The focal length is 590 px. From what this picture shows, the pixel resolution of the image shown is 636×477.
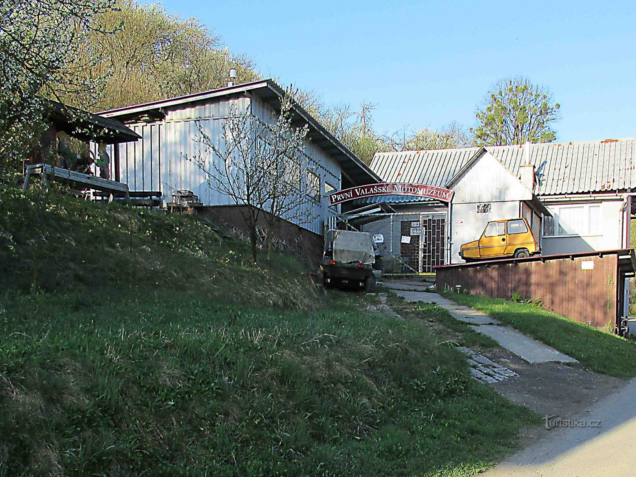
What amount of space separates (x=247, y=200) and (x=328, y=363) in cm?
791

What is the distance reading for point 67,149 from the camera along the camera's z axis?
1597 centimetres

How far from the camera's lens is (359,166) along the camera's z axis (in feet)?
97.7

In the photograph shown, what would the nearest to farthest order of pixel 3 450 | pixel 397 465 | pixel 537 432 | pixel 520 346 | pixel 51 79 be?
pixel 3 450 → pixel 397 465 → pixel 537 432 → pixel 51 79 → pixel 520 346

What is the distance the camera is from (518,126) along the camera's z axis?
49.3m

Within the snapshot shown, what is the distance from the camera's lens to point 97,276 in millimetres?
10470

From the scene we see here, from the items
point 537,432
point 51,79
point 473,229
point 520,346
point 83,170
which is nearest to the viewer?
point 537,432

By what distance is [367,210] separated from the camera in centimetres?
3055

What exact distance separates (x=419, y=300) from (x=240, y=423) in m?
12.8

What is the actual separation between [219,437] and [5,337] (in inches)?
102

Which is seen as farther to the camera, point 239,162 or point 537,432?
point 239,162

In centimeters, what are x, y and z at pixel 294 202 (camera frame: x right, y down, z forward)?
(-89, -135, 2229)

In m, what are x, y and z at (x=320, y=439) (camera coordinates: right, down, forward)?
(0.03, 2.24, 6.58)

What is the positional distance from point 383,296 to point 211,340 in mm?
12129

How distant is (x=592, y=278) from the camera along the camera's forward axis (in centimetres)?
1937

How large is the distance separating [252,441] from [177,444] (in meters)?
0.81

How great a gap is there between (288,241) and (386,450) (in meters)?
15.2

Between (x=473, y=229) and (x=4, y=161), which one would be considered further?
(x=473, y=229)

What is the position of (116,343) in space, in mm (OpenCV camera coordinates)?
(-2246, 1168, 6607)

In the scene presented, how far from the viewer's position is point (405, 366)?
920 centimetres

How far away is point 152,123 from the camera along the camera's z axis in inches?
787

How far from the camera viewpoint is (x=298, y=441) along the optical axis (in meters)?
6.23

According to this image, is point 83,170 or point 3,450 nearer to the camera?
point 3,450
